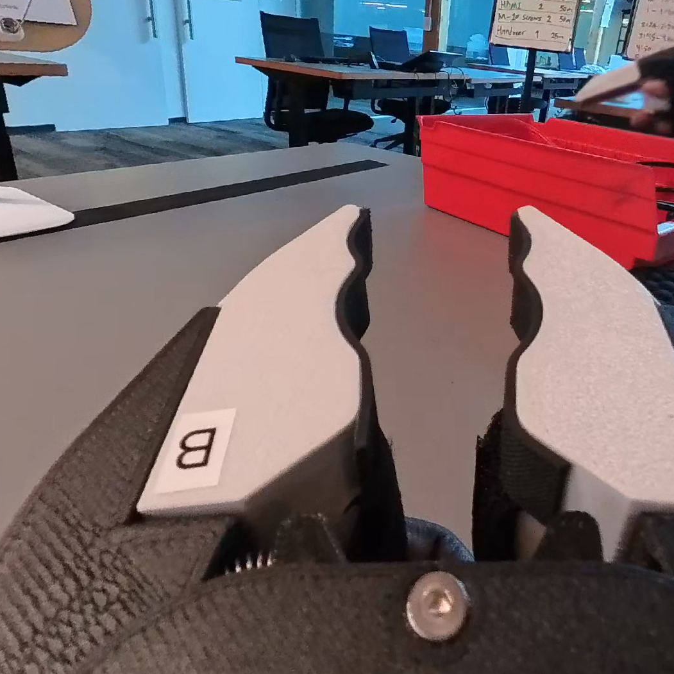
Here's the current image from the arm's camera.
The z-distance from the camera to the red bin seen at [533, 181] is 43.2 cm.
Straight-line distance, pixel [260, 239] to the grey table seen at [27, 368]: 22.0 cm.
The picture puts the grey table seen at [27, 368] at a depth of 31.2 cm.
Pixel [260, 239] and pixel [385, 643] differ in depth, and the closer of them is pixel [385, 643].
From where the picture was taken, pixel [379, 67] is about 270.0 cm away.
